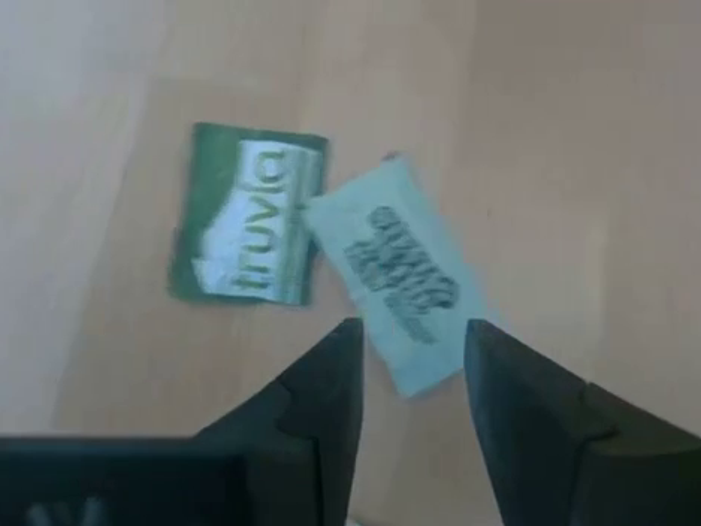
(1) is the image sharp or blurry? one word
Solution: blurry
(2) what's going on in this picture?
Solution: two small packets lie on a light wooden surface, with dark gripper fingers reaching in from the bottom of the view.
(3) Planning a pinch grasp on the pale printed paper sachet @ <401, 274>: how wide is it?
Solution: 3.3 cm
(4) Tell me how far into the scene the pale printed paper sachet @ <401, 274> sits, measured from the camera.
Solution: 13.6 cm
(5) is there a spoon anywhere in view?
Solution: no, there's no spoon
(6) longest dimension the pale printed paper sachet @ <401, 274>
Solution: 6.2 cm
